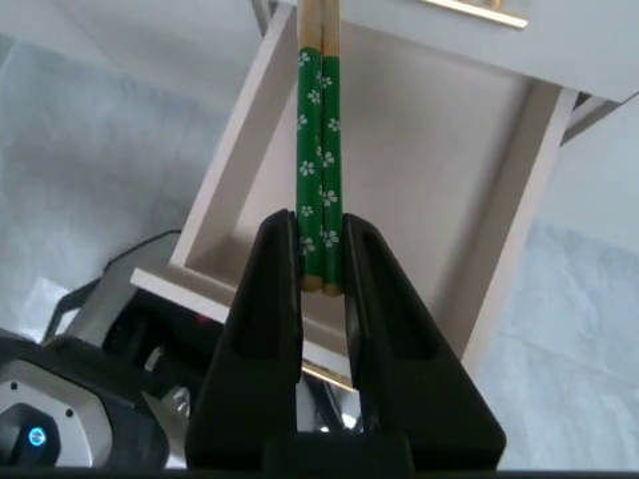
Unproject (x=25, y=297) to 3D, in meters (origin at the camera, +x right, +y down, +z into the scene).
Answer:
(-0.757, 0.150, 1.068)

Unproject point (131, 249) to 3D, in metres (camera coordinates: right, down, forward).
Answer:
(-0.429, 0.023, 0.966)

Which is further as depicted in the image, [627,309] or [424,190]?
[627,309]

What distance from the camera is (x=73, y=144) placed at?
104.2 centimetres

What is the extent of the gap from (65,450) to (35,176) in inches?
36.23

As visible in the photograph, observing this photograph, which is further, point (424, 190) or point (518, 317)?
point (518, 317)

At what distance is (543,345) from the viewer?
2.886 ft

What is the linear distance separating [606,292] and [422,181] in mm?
531

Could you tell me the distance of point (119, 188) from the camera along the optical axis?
102.2cm

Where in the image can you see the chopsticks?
(318, 147)

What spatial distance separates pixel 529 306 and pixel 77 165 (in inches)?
42.16

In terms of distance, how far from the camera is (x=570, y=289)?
895mm

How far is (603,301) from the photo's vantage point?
34.90 inches

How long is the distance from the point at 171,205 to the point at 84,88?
381 mm

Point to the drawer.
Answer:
[394, 240]

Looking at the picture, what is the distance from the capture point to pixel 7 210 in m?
1.065

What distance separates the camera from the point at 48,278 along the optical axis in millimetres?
1056

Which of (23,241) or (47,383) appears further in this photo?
(23,241)

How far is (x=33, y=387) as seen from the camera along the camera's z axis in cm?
36.4
